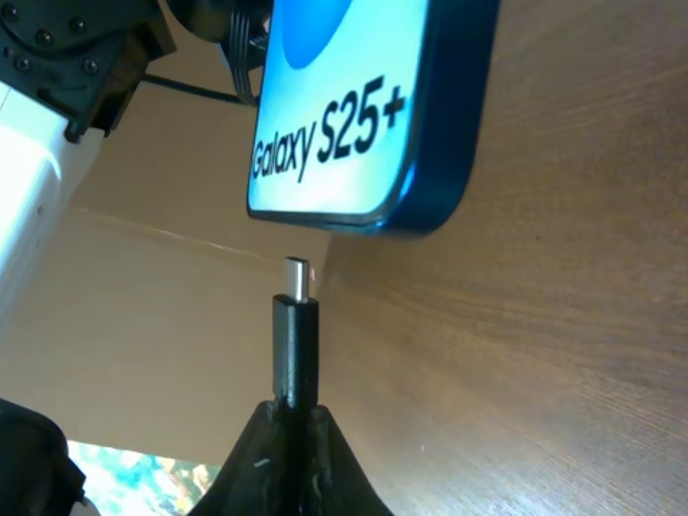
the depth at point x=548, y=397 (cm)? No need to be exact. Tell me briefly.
Measured from the camera, point x=548, y=397 is 33 centimetres away.
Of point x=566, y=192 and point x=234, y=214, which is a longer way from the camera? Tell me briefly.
Depth comparison of point x=566, y=192 and point x=234, y=214: the farther is point x=234, y=214.
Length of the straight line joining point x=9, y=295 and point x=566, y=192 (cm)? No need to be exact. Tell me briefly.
Point x=9, y=295 and point x=566, y=192 sit about 37 centimetres from each other.
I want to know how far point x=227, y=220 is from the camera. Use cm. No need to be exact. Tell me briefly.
Point x=227, y=220 has a depth from the camera of 83 centimetres.
